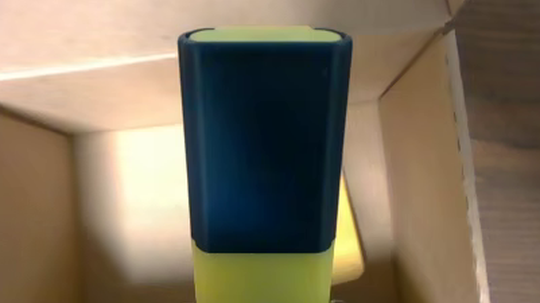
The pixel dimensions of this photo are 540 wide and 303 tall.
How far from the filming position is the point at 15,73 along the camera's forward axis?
0.160 meters

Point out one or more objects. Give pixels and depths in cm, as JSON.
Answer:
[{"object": "yellow highlighter", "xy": [261, 295], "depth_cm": 7.4}, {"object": "container", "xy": [6, 261], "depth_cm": 18.1}]

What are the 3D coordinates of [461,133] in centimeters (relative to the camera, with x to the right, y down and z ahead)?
(6.6, -0.6, 15.3)

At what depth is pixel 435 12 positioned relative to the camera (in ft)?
0.521

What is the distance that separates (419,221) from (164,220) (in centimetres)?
13.7

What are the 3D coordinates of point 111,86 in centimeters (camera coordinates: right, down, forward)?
(-6.6, -2.7, 18.2)

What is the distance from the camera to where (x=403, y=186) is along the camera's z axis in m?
0.219

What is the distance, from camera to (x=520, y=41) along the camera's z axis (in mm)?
259

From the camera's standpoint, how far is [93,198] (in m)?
0.250

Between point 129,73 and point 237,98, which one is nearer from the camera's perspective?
point 237,98

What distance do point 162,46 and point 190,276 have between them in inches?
5.38

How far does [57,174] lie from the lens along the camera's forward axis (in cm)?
23.5

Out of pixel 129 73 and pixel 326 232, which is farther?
pixel 129 73

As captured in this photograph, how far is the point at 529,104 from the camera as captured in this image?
25.4 centimetres

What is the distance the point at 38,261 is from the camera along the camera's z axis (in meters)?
0.205

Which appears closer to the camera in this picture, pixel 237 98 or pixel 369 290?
pixel 237 98

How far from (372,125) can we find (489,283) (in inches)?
4.30

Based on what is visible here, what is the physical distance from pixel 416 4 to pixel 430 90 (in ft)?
0.111
